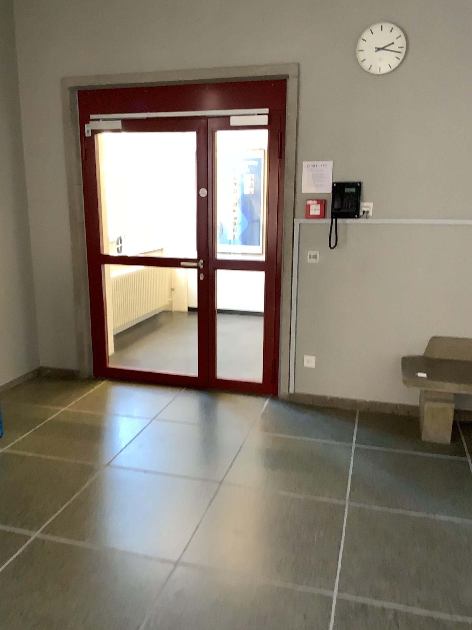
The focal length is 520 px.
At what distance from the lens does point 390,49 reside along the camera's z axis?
3.43 meters

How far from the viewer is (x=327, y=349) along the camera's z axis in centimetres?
397

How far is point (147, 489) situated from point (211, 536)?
21.2 inches

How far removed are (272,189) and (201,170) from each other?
22.5 inches

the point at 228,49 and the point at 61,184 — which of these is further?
the point at 61,184

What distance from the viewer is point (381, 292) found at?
12.4ft

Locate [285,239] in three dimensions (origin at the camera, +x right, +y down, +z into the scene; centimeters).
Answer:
(37, -52, 390)

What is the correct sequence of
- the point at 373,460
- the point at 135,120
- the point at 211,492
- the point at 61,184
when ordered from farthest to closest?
the point at 61,184, the point at 135,120, the point at 373,460, the point at 211,492

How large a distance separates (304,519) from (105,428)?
5.27ft

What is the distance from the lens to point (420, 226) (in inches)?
142

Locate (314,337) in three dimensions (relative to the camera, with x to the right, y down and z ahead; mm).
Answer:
(607, 221, 3988)

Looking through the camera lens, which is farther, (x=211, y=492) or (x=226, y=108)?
(x=226, y=108)

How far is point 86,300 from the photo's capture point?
4496 millimetres

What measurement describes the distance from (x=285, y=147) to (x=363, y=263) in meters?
1.00

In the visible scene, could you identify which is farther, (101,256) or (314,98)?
(101,256)

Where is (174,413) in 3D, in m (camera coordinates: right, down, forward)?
(-0.45, 0.78, 3.87)

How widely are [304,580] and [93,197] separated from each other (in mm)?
3276

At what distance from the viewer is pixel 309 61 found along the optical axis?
3596mm

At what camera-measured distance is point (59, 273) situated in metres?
4.49

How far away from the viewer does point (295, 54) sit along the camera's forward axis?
11.8 ft

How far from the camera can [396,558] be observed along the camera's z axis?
91.8 inches

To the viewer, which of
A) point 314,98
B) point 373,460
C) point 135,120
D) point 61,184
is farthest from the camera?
point 61,184

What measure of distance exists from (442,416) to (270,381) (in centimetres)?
135
